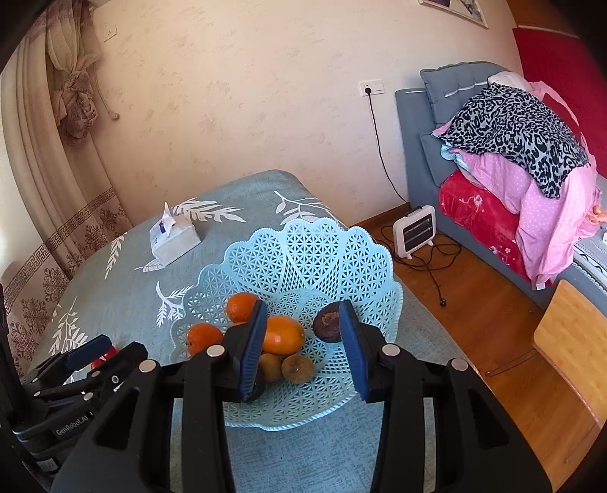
Input: Which of pixel (x=365, y=172) and pixel (x=235, y=115) is the camera farther from? Return JSON.
Output: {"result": "pixel (x=365, y=172)"}
Input: How far back from the lens is pixel (x=211, y=250) in centimeters? Return JSON.
Output: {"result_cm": 38.5}
Input: Depth-wise, which is further back, pixel (x=272, y=120) or pixel (x=161, y=348)? Return JSON.
Output: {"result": "pixel (x=272, y=120)"}
Input: Pixel (x=472, y=239) further away than pixel (x=324, y=389)? Return JSON.
Output: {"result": true}
Input: Kindly provide the distance between pixel (x=161, y=348) and pixel (x=211, y=250). (Unit: centimeters) Return JSON.
Output: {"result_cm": 19.2}
Input: Distance of pixel (x=324, y=389) relative to pixel (x=365, y=172) in centimeters? Return JSON.
Output: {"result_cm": 138.2}
